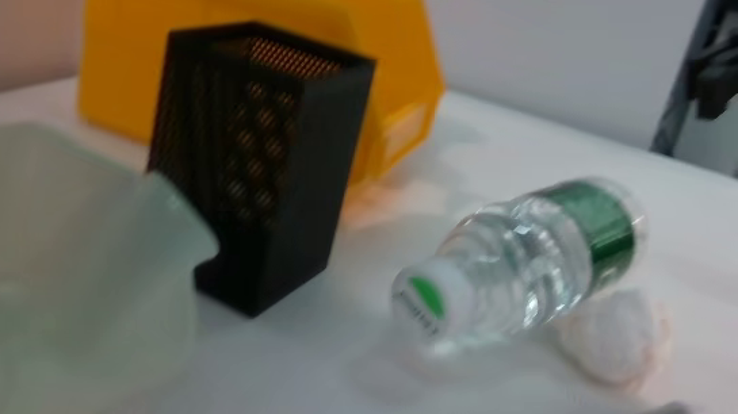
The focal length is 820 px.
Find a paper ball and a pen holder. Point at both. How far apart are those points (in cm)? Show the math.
Paper ball: pixel (615, 332), depth: about 36.5 cm
Pen holder: pixel (266, 167), depth: about 34.3 cm
Difference across the image: about 16.9 cm
Depth difference = 36.5 - 34.3 = 2.2 cm
Total distance = sqrt(difference across the image^2 + depth difference^2) = sqrt(16.9^2 + 2.2^2) = 17.0 cm
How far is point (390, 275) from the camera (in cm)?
42.6
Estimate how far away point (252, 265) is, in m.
0.355
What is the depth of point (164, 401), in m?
0.297
